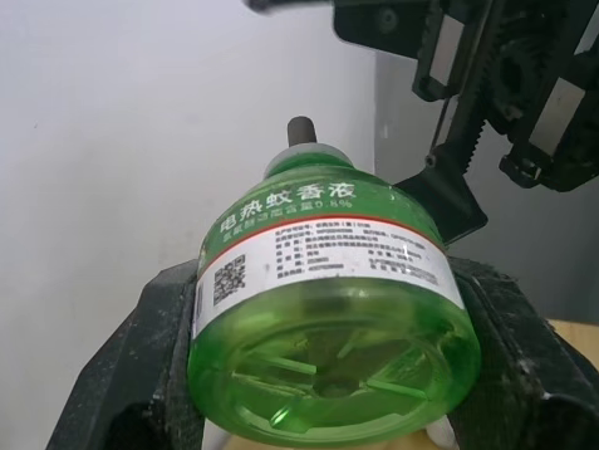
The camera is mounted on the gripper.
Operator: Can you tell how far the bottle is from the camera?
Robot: 0.060 meters
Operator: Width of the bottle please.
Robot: 0.046 meters
